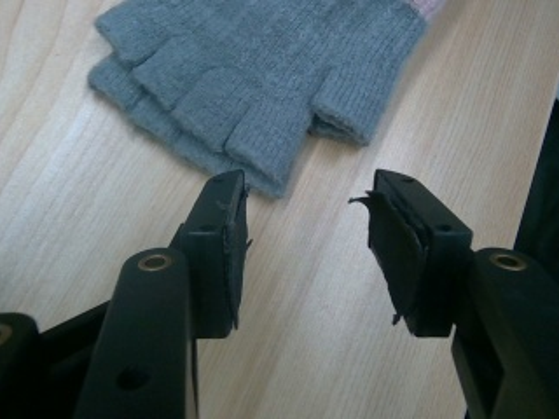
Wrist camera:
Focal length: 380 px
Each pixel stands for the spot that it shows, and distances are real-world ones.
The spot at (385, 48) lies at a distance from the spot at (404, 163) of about 5.5 centimetres.
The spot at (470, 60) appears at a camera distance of 19.5 centimetres.
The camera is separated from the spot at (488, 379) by 6.7 centimetres.
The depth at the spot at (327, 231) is 16.4 centimetres.
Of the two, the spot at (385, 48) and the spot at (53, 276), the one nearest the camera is the spot at (53, 276).
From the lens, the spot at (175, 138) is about 15.6 centimetres away.
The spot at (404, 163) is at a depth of 17.7 centimetres.
